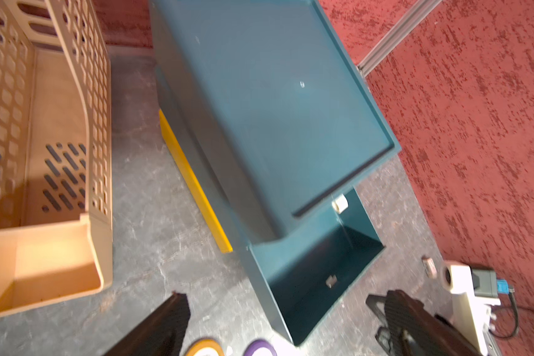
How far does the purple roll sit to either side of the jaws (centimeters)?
left 4.1 centimeters

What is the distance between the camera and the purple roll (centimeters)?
31.1 centimeters

